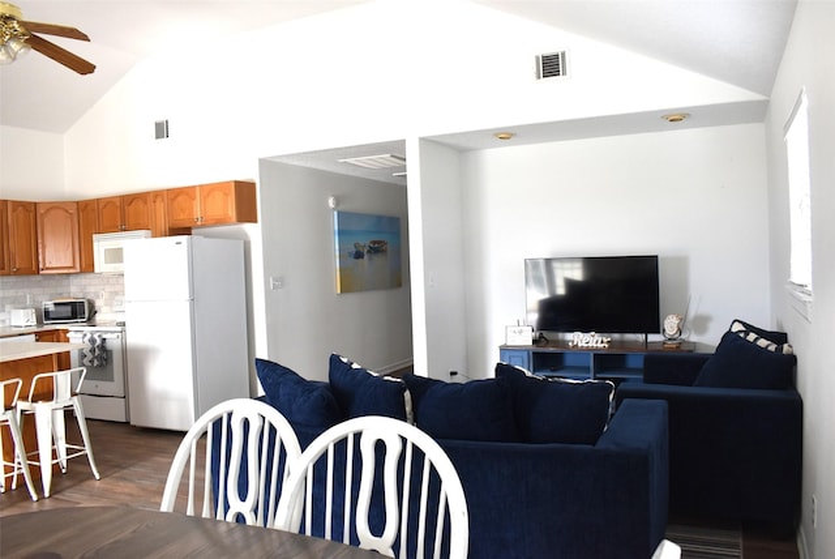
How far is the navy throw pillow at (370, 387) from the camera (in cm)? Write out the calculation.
Edge pixels: (330, 388), (407, 388)
Real size ≈ 31.3 cm
Apparent size = 407 - 330 = 77 px
Focal length ≈ 640 px
Distance from the camera = focal length · real size / apparent size = 640 · 31.3 / 77 = 260.2 cm
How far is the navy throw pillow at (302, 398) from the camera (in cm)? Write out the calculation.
Edge pixels: (259, 382), (340, 417)
Real size ≈ 36.3 cm
Apparent size = √((340 - 259)² + (417 - 382)²) = 88 px
Distance from the camera = focal length · real size / apparent size = 640 · 36.3 / 88 = 264.0 cm
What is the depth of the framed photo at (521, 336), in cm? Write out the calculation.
Edge pixels: (505, 335), (534, 335)
Real size ≈ 25.1 cm
Apparent size = 534 - 505 = 29 px
Distance from the camera = focal length · real size / apparent size = 640 · 25.1 / 29 = 553.9 cm
